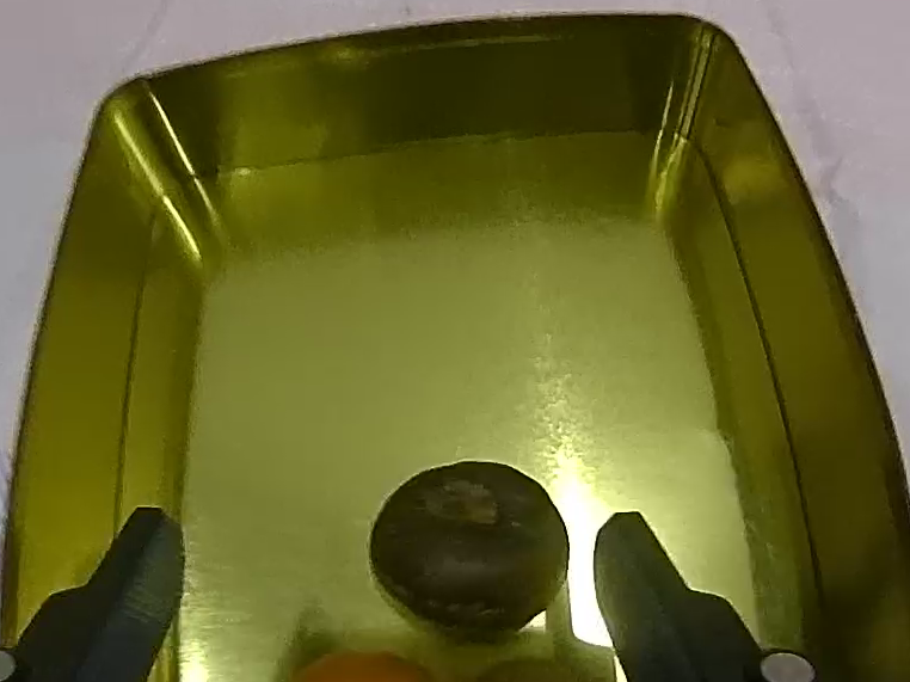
Can I get the width of the dark brown round fruit near column 471, row 540? Report lengths in centimeters. Leave out the unit. -> 4.0
I want to know how far the dark brown round fruit near column 471, row 540 is from the camera. Report lengths in centimeters. Leave out the unit. -> 14.0
